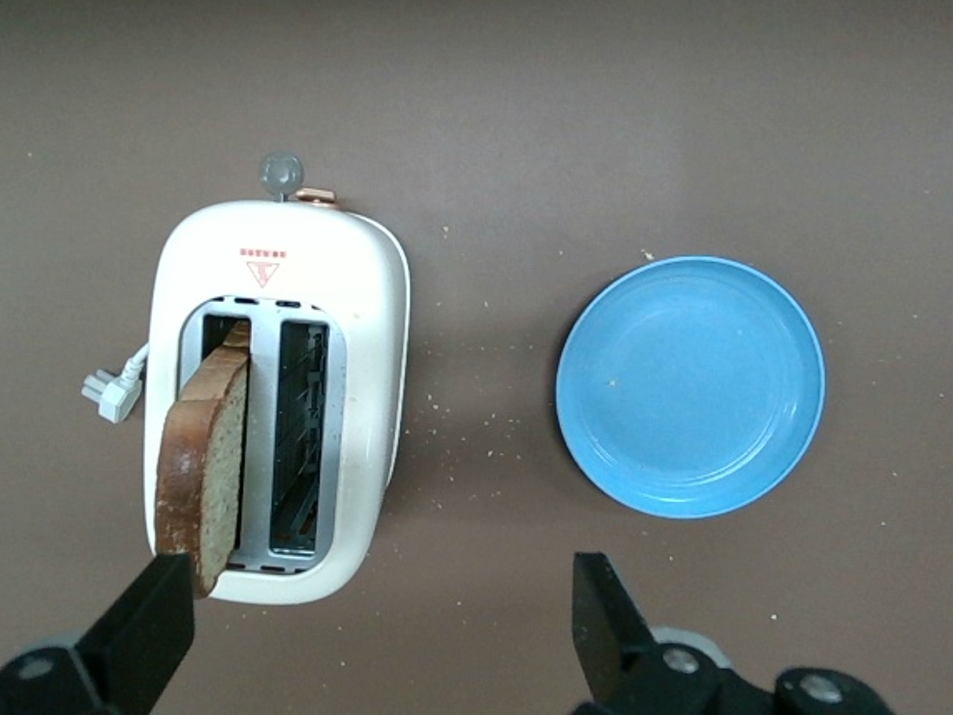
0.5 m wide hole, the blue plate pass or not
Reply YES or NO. YES.
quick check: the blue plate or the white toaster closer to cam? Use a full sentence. Between the blue plate and the white toaster, the one that comes first in depth is the white toaster.
